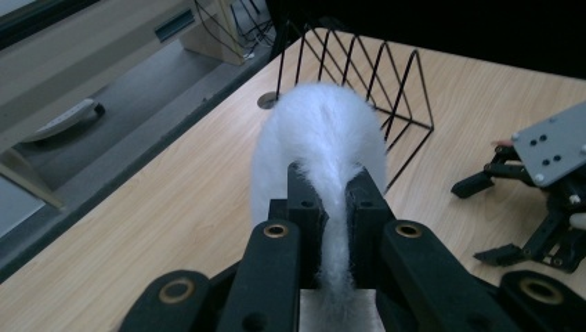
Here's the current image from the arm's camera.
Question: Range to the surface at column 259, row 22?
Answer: 202.1 cm

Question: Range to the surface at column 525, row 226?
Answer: 32.4 cm

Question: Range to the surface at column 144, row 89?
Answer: 175.6 cm

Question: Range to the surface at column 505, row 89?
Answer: 45.4 cm

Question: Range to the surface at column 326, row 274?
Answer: 8.5 cm

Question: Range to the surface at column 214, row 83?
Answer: 165.6 cm

